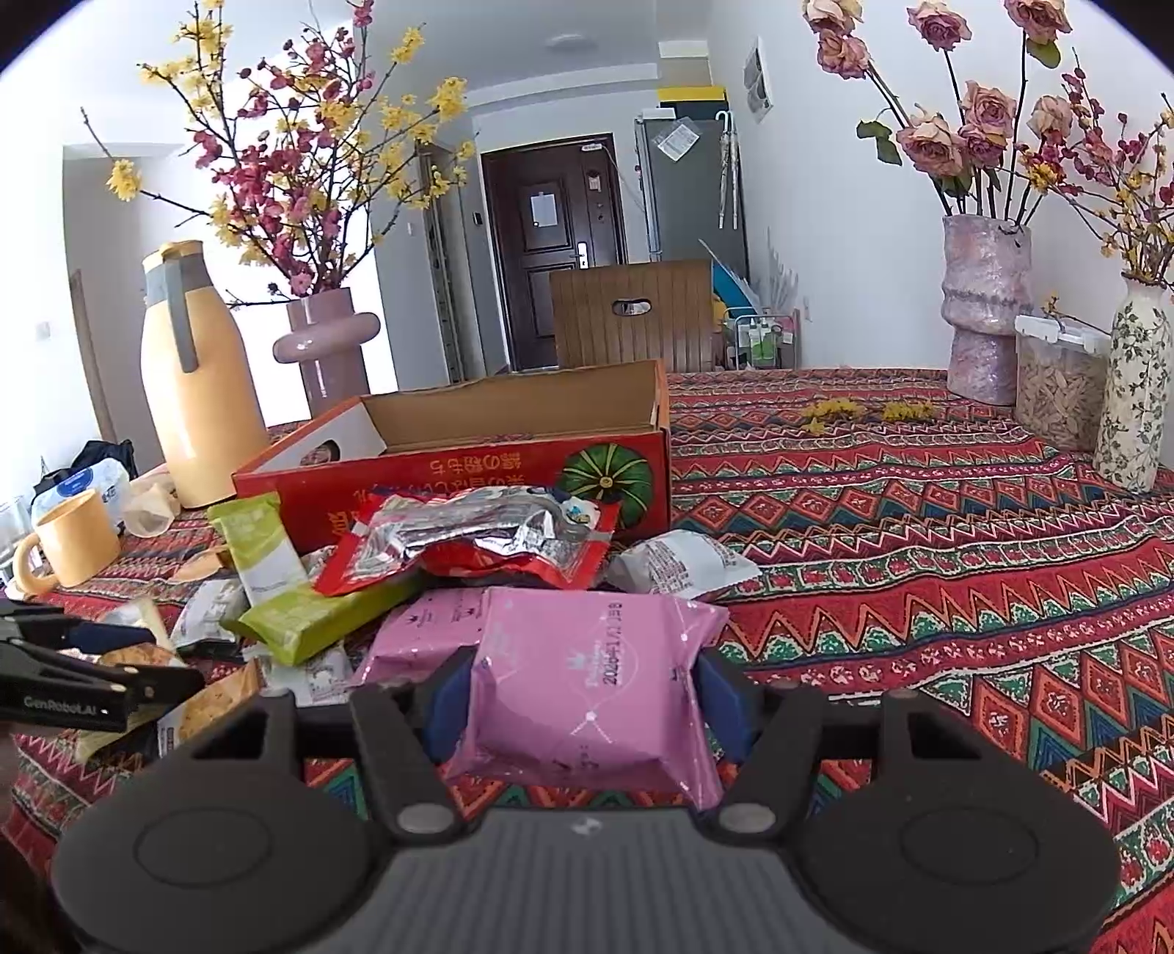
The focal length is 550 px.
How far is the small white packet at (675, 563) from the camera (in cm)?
27.9
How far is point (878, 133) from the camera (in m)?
0.456
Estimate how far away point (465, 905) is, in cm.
4.2
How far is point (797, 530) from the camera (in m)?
0.328
